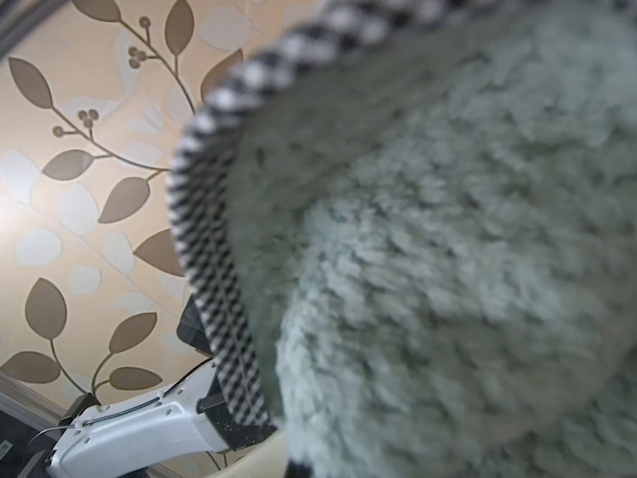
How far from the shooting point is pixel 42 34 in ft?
1.93

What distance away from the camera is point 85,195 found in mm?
667

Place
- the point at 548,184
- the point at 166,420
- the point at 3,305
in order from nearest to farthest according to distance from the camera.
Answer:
the point at 548,184
the point at 166,420
the point at 3,305

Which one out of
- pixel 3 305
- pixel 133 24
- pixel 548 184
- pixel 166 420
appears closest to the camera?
pixel 548 184

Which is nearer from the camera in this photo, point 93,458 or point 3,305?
point 93,458

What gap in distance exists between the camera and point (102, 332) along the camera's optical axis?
2.439 ft

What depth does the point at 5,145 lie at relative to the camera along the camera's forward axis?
2.072 ft

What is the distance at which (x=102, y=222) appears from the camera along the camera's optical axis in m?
0.68

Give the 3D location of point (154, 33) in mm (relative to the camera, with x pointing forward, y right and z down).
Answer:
(603, -280, -330)

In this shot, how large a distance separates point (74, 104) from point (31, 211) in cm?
20.1

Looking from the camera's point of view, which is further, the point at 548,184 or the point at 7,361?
the point at 7,361

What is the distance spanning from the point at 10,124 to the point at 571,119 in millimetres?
819

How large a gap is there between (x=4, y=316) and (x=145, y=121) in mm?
447

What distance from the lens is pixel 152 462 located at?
1.177 ft

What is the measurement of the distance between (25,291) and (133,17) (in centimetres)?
51.5

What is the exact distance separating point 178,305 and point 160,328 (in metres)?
0.06

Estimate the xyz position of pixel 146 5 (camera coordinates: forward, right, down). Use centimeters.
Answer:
(59.0, -28.8, -36.8)

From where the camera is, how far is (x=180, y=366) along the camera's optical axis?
0.78 meters

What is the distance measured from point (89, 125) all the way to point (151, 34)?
18.6 cm

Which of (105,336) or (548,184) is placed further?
(105,336)

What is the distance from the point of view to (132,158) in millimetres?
656

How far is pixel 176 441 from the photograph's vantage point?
346mm

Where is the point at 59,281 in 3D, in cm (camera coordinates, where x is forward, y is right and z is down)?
(70.7, -49.3, 7.3)
